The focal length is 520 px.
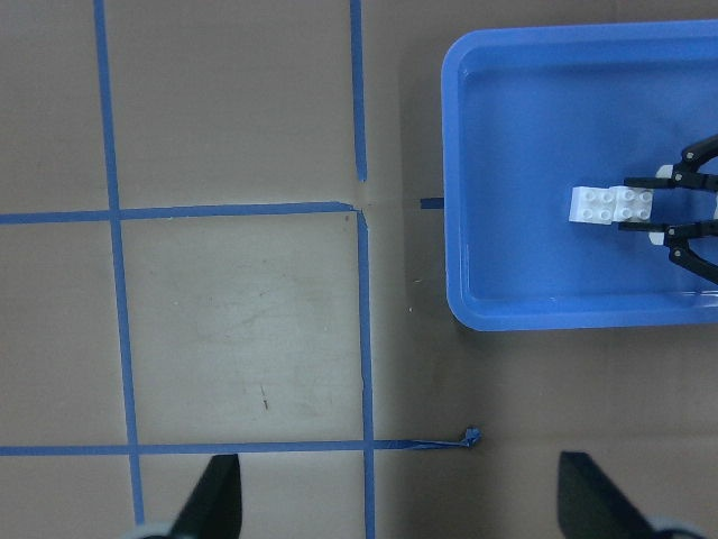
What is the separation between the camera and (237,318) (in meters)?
0.517

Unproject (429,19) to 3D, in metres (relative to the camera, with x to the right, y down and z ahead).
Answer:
(0.062, -0.233, 0.480)

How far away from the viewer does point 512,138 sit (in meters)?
0.489

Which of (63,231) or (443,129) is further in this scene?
(63,231)

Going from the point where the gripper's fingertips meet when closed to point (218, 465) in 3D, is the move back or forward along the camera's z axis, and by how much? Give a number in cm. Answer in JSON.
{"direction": "back", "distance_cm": 2.5}

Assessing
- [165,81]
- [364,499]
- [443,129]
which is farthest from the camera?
[364,499]

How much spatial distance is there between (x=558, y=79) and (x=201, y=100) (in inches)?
13.18

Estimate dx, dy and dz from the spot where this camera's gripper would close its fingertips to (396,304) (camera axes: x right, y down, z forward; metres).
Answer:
(0.022, -0.025, 0.351)

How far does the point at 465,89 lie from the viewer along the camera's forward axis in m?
0.484

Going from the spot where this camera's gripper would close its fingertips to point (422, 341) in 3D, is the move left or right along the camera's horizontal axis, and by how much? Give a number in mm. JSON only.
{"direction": "right", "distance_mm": 47}

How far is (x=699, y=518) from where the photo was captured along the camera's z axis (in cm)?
52.8

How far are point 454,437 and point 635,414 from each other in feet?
0.592

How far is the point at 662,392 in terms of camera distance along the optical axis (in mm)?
514

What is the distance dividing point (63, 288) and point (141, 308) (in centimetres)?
8.1

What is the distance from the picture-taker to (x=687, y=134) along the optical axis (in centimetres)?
48.5

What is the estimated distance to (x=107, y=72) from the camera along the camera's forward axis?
0.494m

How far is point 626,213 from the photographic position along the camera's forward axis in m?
0.473

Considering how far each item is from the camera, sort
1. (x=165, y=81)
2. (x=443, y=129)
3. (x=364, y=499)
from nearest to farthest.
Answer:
(x=443, y=129), (x=165, y=81), (x=364, y=499)

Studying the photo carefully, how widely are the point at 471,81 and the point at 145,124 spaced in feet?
1.023

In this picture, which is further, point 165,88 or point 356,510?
point 356,510

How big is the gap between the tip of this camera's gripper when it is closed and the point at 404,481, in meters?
0.404

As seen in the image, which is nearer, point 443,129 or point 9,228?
point 443,129

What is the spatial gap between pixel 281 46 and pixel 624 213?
1.155 ft

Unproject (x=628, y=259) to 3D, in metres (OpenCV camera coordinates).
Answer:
(0.256, -0.011, 0.500)

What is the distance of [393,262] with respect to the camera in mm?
506

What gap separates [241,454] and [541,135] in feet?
1.414

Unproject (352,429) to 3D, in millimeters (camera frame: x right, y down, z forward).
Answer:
(-9, 160, 527)
